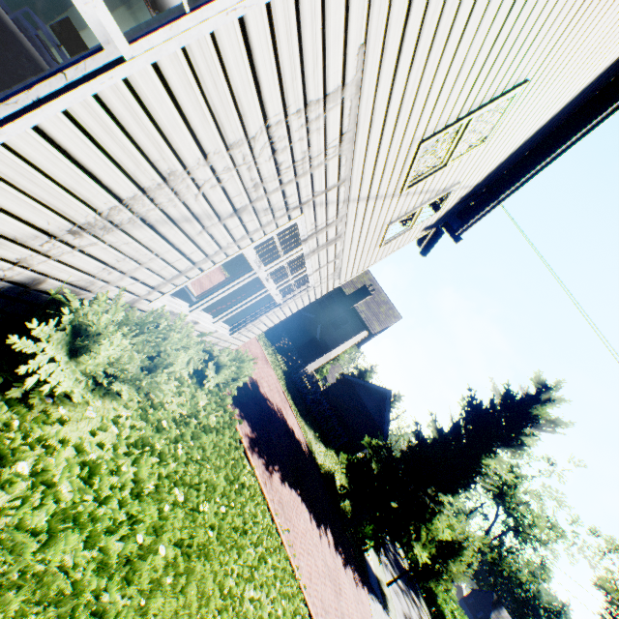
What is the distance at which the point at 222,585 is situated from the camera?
13.2ft

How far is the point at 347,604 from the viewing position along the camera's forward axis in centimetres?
1016

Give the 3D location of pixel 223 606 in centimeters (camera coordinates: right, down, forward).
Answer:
(-107, 371, 386)

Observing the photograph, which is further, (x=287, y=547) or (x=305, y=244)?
(x=287, y=547)

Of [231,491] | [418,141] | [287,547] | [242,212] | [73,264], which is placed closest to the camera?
[73,264]

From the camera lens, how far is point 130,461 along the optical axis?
308 cm

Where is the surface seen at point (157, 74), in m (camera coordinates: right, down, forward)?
(-0.79, -1.22, 1.61)

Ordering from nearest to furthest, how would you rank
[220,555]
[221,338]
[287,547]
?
1. [220,555]
2. [221,338]
3. [287,547]

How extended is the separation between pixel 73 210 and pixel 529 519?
5477 centimetres

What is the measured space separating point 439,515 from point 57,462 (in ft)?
61.5

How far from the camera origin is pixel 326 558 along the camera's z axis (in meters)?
10.2

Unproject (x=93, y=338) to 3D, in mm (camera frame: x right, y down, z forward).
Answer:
(-1839, 243, 2633)

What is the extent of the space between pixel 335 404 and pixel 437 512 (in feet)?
31.8

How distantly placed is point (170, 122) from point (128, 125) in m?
0.24

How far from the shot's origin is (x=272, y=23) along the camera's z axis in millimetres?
1699

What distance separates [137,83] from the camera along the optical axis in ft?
5.25

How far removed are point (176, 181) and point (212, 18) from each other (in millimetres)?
1019

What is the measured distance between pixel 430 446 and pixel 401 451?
8.02 ft

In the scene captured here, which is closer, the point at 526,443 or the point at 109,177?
the point at 109,177

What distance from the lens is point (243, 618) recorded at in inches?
167

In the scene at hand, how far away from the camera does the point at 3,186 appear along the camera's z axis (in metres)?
1.67

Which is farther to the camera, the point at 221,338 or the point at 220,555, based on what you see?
the point at 221,338

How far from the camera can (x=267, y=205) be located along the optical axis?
3131 millimetres
